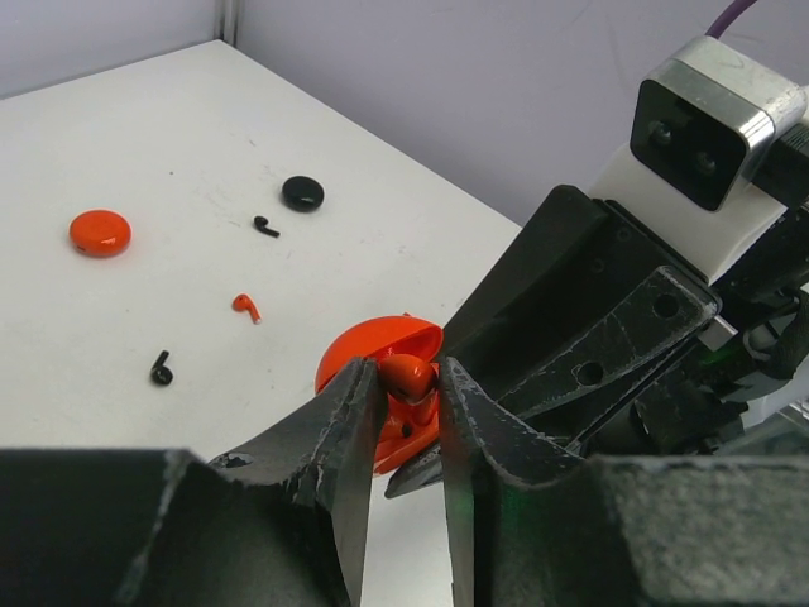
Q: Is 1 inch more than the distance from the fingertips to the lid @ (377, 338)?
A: Yes
